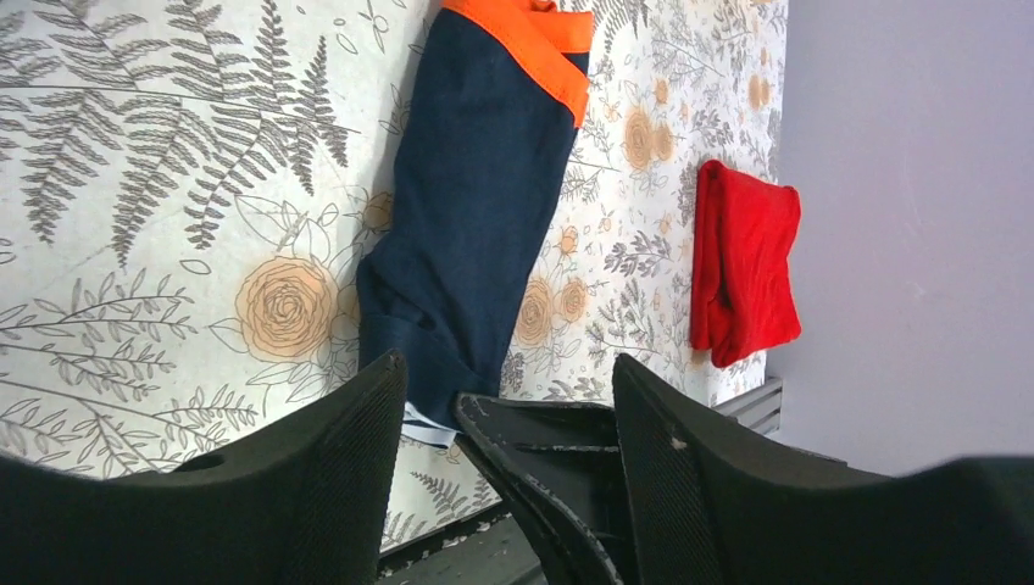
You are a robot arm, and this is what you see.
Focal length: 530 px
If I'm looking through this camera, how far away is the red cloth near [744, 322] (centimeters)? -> 47.6
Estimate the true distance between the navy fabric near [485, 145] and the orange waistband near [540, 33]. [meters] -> 0.067
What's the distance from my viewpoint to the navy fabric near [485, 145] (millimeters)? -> 242
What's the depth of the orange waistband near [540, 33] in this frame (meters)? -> 0.256
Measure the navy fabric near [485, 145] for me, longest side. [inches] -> 6.4
